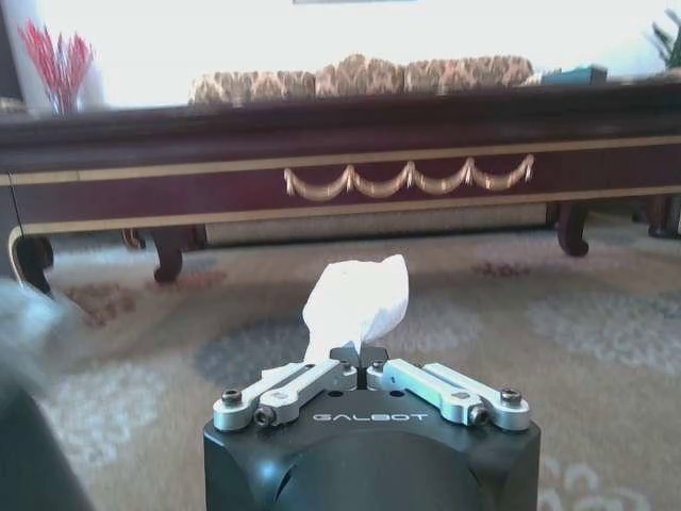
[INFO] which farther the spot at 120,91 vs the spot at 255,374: The spot at 120,91.
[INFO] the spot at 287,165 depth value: 737 mm.
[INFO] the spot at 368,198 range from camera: 759 mm.
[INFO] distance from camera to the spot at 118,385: 802 mm.
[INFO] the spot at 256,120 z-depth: 701 mm.
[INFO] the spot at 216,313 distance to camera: 1167 mm.
